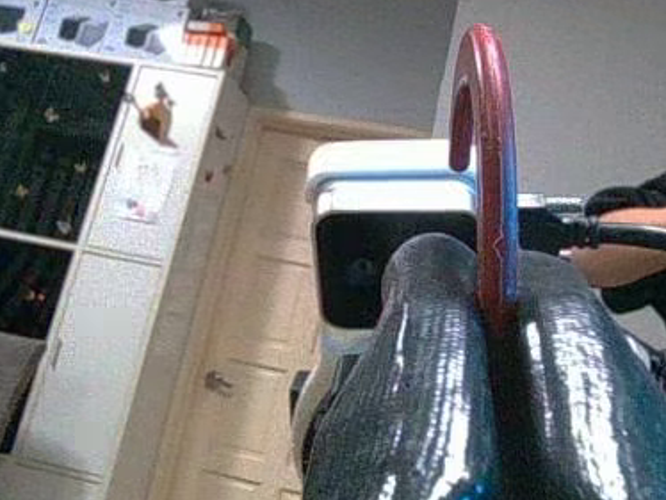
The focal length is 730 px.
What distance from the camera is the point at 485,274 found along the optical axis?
3.08 inches

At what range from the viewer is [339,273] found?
18.1 cm

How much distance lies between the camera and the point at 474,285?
0.081 m

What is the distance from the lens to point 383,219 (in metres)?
0.172

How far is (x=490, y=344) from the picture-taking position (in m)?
0.076

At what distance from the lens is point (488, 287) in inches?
3.05

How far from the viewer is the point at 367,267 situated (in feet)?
0.585

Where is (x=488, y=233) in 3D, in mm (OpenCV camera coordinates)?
(17, -2, 79)

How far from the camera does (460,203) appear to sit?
6.68 inches

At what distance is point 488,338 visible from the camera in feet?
0.250

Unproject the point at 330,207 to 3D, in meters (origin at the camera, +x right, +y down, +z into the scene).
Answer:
(0.000, -0.011, 0.175)

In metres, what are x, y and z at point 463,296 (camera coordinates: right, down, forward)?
(0.014, 0.005, 0.077)
